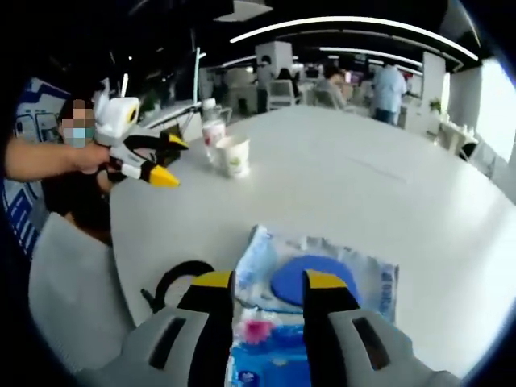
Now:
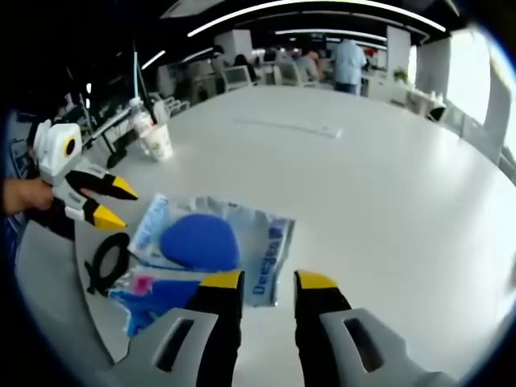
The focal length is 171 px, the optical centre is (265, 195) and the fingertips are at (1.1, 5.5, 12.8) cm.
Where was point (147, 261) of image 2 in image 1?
[256, 304]
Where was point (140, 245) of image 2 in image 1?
[243, 285]
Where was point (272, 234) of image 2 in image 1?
[384, 277]
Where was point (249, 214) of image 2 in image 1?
[362, 258]
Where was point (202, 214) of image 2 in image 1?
[317, 255]
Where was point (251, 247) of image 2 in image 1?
[368, 288]
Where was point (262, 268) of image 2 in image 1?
[381, 306]
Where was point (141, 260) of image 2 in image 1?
[247, 303]
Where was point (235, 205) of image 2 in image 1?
[349, 250]
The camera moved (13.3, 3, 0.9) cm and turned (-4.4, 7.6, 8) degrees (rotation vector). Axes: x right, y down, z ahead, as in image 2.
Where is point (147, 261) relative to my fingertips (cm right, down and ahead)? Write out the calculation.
In image 1: (256, 304)
Lens distortion: too large to triangulate
Estimated depth: about 16.7 cm
Right of the camera: about -15.1 cm
Down from the camera: about 8.4 cm
Offset = (right, down, depth) - fingertips = (-15.1, 8.4, 16.7) - (1.1, 5.5, 12.8) = (-16.2, 2.9, 3.9) cm
If I closed now, would that point be between the fingertips? no
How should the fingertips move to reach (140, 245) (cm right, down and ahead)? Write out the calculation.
In image 1: (243, 285)
Lens distortion: too large to triangulate
Estimated depth: about 18.5 cm
Right of the camera: about -17.5 cm
Down from the camera: about 7.0 cm
Offset = (right, down, depth) - fingertips = (-17.5, 7.0, 18.5) - (1.1, 5.5, 12.8) = (-18.6, 1.5, 5.7) cm
If I closed now, would that point be between the fingertips? no
